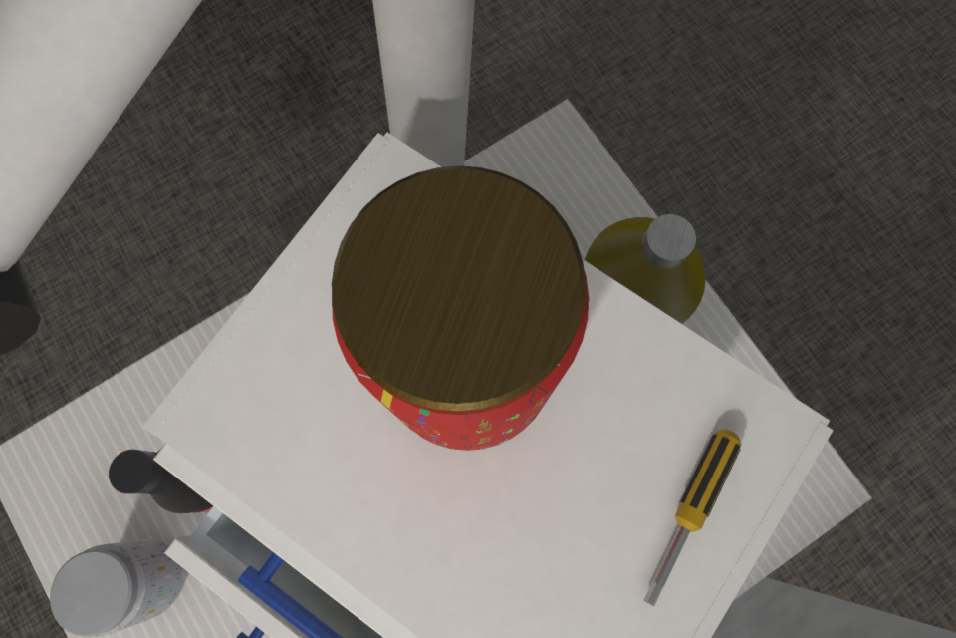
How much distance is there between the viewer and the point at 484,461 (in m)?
0.370

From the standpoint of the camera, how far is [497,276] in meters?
0.234

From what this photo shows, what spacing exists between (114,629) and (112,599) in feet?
0.103

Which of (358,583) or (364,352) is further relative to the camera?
(358,583)

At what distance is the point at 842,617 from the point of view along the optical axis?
0.931 meters

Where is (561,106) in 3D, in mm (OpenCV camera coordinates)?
(93, -237, 816)

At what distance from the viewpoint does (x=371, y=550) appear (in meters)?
0.360

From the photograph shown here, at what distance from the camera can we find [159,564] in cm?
65.8

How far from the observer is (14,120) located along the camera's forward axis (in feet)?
0.954

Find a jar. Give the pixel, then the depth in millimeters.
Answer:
[115,587], 602 millimeters

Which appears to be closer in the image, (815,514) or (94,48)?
(94,48)

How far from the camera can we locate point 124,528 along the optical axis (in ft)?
2.339

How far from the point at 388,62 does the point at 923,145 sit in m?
1.456

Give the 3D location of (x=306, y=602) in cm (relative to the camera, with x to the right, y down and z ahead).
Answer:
(-12.1, 19.9, 51.5)

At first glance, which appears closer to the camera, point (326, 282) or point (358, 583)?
point (358, 583)

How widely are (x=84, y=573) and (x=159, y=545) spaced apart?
88mm

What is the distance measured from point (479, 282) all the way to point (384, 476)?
0.169m

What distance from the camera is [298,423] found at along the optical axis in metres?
0.375
